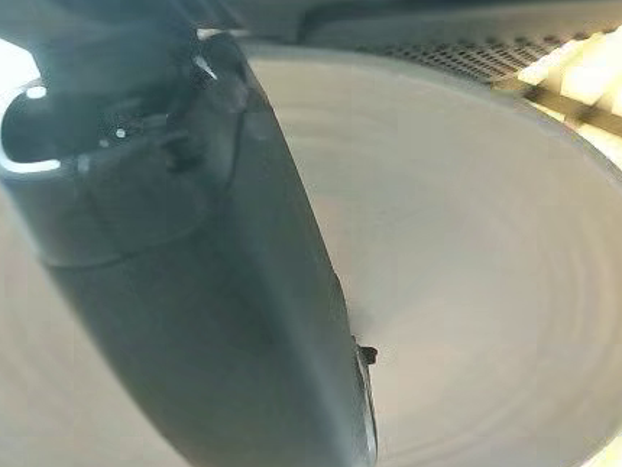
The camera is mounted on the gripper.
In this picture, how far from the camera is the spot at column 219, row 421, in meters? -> 0.069
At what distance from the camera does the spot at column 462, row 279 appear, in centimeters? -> 13.1
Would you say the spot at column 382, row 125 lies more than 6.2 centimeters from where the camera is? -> yes
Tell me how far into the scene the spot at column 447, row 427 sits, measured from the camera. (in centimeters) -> 16.7
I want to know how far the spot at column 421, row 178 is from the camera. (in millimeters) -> 113
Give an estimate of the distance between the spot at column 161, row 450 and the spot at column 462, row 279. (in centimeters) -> 13.2
